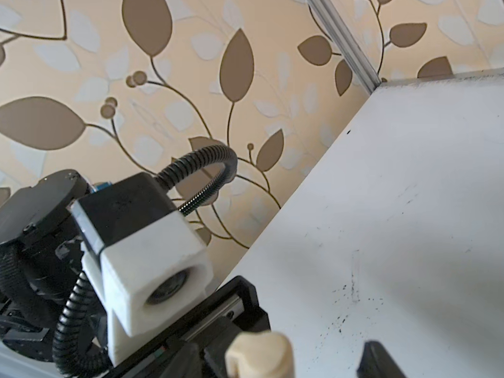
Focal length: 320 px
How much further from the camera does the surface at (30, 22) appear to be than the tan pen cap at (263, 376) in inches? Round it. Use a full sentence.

The depth gap between the tan pen cap at (263, 376) and the farther surface at (30, 22) is 21 in.

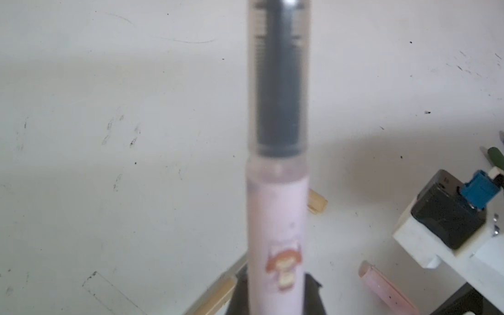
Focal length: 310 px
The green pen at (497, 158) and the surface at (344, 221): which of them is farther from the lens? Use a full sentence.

Of the green pen at (497, 158) and the surface at (344, 221), the more distant from the viewpoint is the green pen at (497, 158).

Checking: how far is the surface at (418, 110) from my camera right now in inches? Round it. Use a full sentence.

In this image, the depth of the surface at (418, 110) is roughly 15 in.

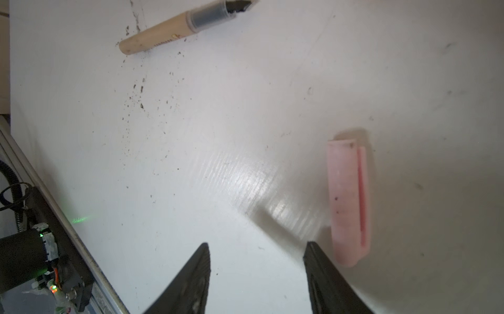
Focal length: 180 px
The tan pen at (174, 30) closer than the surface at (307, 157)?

nope

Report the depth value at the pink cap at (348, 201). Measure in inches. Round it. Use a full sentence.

The estimated depth of the pink cap at (348, 201) from the camera is 4 in.

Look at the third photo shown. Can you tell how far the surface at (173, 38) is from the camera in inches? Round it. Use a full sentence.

The z-distance from the camera to the surface at (173, 38) is 5 in.

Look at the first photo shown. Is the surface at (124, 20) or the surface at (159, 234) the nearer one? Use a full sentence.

Comparing how far the surface at (124, 20) and the surface at (159, 234) are from the camera, the nearer is the surface at (159, 234).

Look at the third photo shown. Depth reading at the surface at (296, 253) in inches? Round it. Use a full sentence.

The surface at (296, 253) sits 4 in from the camera.

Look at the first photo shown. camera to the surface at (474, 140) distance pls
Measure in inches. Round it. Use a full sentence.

From where the picture was taken, the surface at (474, 140) is about 18 in away.

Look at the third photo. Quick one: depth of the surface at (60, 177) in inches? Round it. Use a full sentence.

The distance between the camera and the surface at (60, 177) comes out to 10 in.

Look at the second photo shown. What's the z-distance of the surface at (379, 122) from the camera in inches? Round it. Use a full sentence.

The surface at (379, 122) is at a depth of 14 in.

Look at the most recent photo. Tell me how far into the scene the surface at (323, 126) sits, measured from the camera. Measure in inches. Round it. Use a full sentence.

Looking through the camera, the surface at (323, 126) is about 4 in away.

